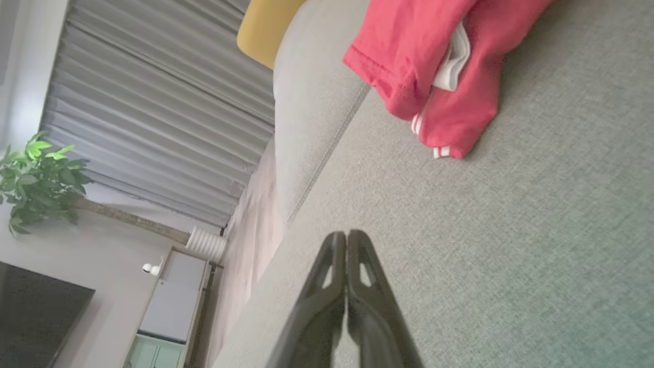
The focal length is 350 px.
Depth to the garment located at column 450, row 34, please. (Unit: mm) ~190 mm.
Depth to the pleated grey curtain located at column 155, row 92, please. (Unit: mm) ~3635 mm.
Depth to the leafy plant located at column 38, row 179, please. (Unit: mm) ~2920 mm.
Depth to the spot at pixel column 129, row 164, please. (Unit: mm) ~3907 mm.
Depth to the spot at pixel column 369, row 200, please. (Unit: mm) ~281 mm.
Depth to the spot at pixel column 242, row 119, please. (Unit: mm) ~3855 mm.
